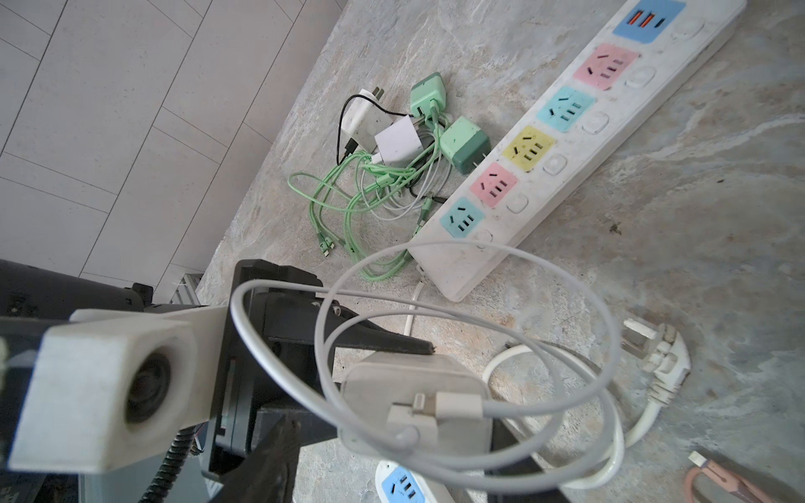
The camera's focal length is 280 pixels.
### Supposing the image were spun a quarter turn twice, would the white charger block at pixel x=398, y=140 lie to the right or left of the plug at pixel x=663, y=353?
right

### Would an arrow drawn from the gripper pointing away from the multi-coloured power strip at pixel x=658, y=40 aim to the right or left?
left

### For a viewer looking at a mirror reflection of this photo, which item sits on the left-hand side, the plug or the white charger block at pixel x=398, y=140?
the plug

### Which of the plug or the white charger block at pixel x=398, y=140 would a ball rolled straight from the camera at constant speed take longer to hit, if aimed at each in turn?
the white charger block

### Discarding the one that sits higher in the picture, which of the multi-coloured power strip or the plug is kept?
the plug

### If the image were mirrored left to right before planning, on which side, left or right, would the multi-coloured power strip appear?
left

